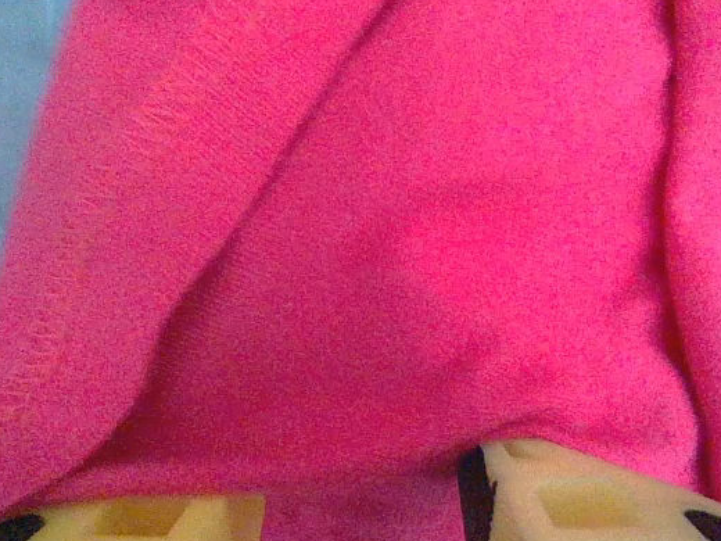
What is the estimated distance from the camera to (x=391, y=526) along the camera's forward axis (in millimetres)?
95

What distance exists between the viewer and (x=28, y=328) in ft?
0.249

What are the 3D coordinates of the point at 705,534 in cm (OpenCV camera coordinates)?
(3.9, 3.0, 6.3)

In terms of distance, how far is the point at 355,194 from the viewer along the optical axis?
84 mm

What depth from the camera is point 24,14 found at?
7.5cm

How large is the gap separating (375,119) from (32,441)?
68 mm

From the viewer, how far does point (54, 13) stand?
7.6 cm

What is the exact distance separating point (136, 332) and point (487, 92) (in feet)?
0.213

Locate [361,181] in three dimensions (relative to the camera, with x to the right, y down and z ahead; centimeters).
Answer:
(0.0, -1.4, 8.4)

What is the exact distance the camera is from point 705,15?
0.090 metres

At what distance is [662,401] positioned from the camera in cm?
9.6

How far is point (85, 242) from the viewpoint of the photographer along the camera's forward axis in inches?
3.00

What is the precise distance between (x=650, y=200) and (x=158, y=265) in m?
0.081

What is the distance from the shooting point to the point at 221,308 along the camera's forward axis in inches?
3.35

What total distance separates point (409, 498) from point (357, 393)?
0.020 m

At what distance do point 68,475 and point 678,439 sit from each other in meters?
0.099

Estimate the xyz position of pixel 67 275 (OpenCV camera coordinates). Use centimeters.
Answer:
(-4.2, 0.1, 7.6)

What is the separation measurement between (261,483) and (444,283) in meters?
0.042
